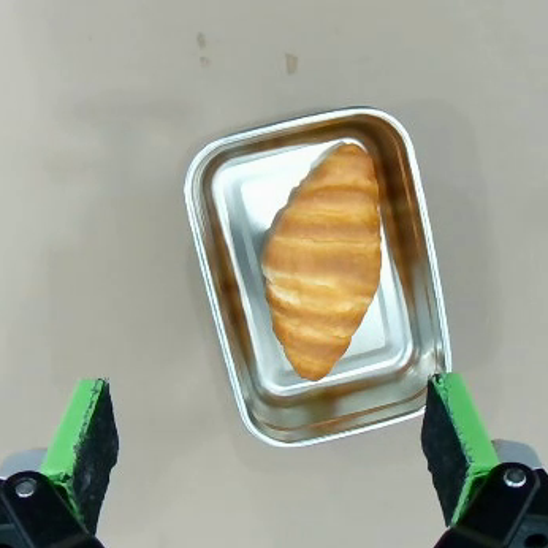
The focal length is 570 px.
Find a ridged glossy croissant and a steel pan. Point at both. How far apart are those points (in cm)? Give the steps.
Ridged glossy croissant: pixel (323, 258), depth ~ 32.0 cm
Steel pan: pixel (220, 317), depth ~ 34.2 cm
Difference in the image plane ~ 6.9 cm
Depth difference = 34.2 - 32.0 = 2.2 cm
Total distance = sqrt(difference in the image plane**2 + depth difference**2) = sqrt(6.9**2 + 2.2**2) = 7.2 cm
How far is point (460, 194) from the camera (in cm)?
35.7
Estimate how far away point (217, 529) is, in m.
0.39
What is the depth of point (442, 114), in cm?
35.0
